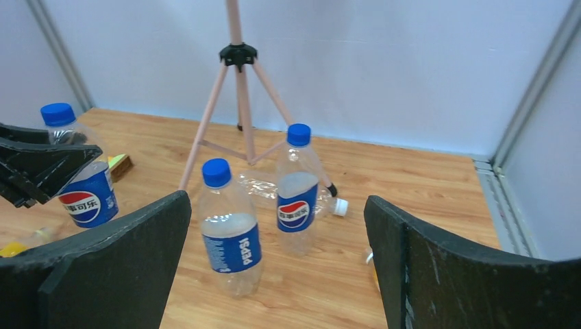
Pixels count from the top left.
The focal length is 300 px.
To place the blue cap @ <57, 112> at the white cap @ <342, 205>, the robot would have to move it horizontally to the right in the image.
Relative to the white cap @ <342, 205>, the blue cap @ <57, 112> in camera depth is closer.
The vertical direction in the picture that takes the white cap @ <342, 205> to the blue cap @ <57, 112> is up.
